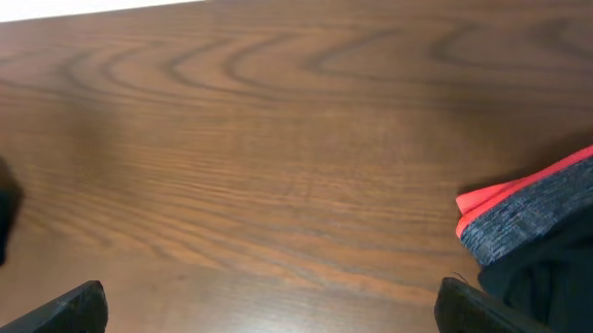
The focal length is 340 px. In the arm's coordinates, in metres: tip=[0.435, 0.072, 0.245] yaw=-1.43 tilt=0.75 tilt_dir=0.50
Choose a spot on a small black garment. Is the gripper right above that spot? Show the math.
Small black garment: at (542, 278)
Going straight down, the gripper lands at: (349, 284)
Gap right in the image ≈ 0.146 m
Gap up in the image ≈ 0.006 m
Image right, in the arm's axes = (cos(yaw), sin(yaw)) = (cos(-1.43), sin(-1.43)) = (0.140, -0.990)
Image up, in the arm's axes = (-sin(yaw), cos(yaw)) = (0.990, 0.140)
Move = gap right × image right + gap up × image up = 0.146 × (0.140, -0.990) + 0.006 × (0.990, 0.140) = (0.026, -0.144) m
Goal = tip + move = (0.435, 0.072) + (0.026, -0.144) = (0.461, -0.072) m
Length of the move = √(0.026² + (-0.144)²) = 0.146 m
Lined up (within 0.02 m)? 0.146 ≥ 0.02, so no
